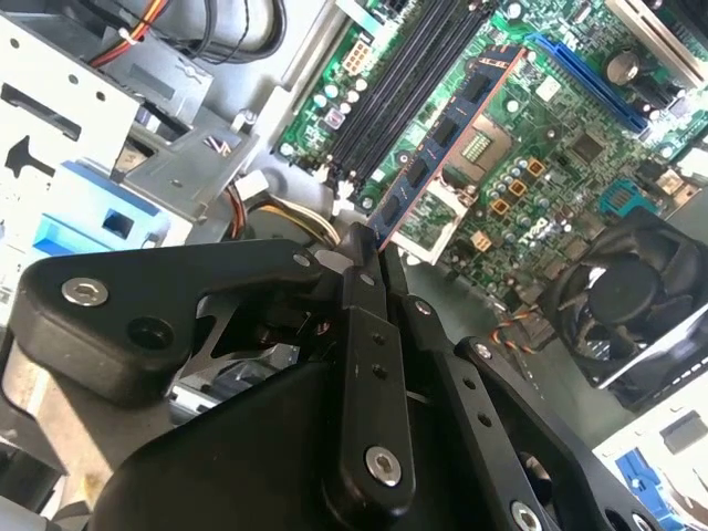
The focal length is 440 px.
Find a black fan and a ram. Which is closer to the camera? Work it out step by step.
Black fan: at (631, 300), depth ~ 25.3 cm
Ram: at (443, 137), depth ~ 14.7 cm
Comparison: 14.7 < 25.3
Closer to the camera: ram
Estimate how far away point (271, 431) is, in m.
0.068
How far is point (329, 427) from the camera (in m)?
0.071
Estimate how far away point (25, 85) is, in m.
0.159
